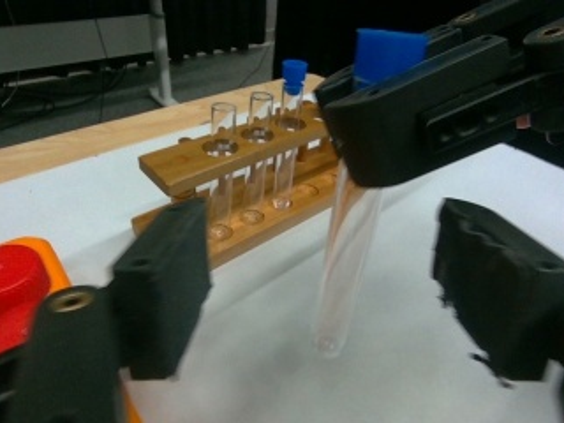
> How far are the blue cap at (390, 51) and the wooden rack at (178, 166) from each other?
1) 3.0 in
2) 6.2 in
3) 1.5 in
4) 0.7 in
2) 6.2 in
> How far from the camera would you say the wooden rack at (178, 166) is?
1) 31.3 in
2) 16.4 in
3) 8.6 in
3) 8.6 in
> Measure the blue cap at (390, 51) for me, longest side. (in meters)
0.014 m.
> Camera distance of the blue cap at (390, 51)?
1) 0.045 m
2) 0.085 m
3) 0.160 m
2) 0.085 m
